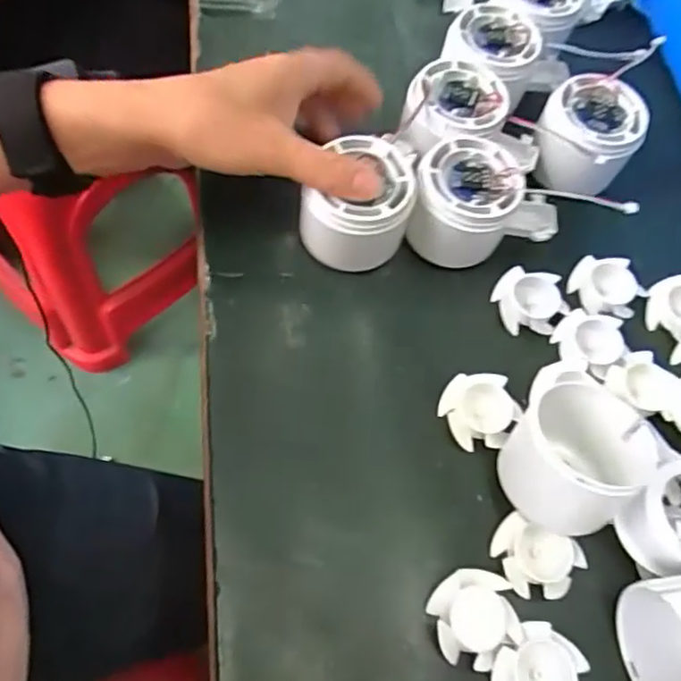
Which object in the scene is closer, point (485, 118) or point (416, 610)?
point (416, 610)

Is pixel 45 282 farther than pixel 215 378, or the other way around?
pixel 45 282

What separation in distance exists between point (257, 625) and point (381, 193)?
215 millimetres

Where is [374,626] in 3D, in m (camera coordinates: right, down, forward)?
(0.016, 0.130, 0.294)

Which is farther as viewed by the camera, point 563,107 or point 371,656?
point 563,107

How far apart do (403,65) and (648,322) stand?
23.9 centimetres

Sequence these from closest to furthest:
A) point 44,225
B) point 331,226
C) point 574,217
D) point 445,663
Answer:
1. point 445,663
2. point 331,226
3. point 574,217
4. point 44,225

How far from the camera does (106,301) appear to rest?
0.947 metres

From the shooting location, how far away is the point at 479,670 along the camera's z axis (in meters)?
0.278

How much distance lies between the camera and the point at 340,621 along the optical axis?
0.967 feet

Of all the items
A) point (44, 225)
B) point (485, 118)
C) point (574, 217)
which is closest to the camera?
point (485, 118)

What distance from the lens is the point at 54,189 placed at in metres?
0.326

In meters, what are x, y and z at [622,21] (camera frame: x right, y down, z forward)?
(0.214, -0.241, 0.489)

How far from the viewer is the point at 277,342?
0.345m

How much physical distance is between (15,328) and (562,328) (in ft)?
3.148

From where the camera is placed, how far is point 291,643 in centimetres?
28.9

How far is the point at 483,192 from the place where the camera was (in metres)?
0.345

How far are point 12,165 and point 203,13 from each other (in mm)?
204

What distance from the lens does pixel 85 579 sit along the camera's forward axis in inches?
18.32

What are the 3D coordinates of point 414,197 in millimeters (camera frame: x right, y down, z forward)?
(38, -74, 333)

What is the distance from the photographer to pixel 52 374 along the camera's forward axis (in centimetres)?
103.9

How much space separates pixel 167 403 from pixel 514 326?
827mm

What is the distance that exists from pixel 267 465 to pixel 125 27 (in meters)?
0.618
